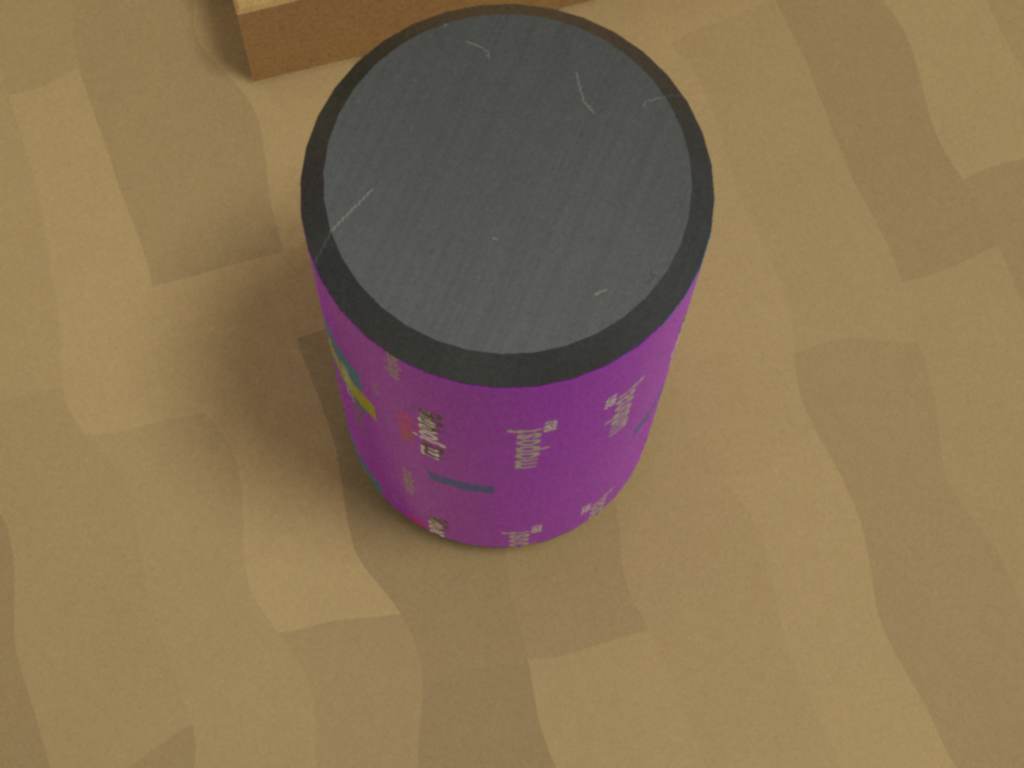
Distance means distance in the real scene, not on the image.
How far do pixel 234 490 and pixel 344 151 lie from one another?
0.128 meters

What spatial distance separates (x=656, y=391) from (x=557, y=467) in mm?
23

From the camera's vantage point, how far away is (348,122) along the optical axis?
30.2 cm

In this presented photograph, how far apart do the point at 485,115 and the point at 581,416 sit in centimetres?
5.3

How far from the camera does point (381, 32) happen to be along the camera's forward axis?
1.416 ft

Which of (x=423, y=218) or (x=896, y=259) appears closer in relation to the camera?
(x=423, y=218)

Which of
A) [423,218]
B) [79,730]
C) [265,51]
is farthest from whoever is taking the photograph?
[265,51]

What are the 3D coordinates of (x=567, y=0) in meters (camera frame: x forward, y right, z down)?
(0.441, 0.013, -0.089)

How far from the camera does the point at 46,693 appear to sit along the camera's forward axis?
0.395 metres

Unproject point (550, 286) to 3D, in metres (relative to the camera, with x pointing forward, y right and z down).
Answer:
(0.294, 0.006, -0.015)

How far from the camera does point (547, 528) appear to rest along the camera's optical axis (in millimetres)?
391

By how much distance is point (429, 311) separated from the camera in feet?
0.959

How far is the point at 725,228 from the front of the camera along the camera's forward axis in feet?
1.408

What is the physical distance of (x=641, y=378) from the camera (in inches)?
12.58

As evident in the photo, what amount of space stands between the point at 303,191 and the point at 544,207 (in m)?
0.038

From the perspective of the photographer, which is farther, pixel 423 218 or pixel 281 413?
pixel 281 413

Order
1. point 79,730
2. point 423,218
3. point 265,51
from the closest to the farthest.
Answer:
point 423,218 → point 79,730 → point 265,51

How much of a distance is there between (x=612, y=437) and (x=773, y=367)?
0.086 m

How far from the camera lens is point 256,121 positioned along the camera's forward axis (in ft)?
1.427

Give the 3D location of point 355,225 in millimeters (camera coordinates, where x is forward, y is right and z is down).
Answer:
(296, -24, -25)

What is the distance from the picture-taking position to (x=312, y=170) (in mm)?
301

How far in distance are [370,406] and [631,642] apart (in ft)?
0.311
